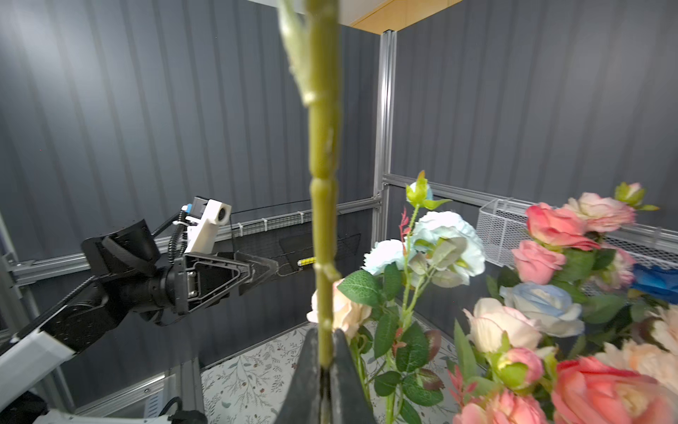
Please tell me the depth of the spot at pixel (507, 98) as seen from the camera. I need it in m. I'd say 0.577 metres.
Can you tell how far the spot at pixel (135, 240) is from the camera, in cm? That's 31.8 centimetres.
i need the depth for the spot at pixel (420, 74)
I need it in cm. Depth: 76.8 centimetres.
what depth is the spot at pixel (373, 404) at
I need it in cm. It's about 60.3 centimetres away.
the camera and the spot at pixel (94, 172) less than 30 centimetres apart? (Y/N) N
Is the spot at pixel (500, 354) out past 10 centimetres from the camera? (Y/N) Y
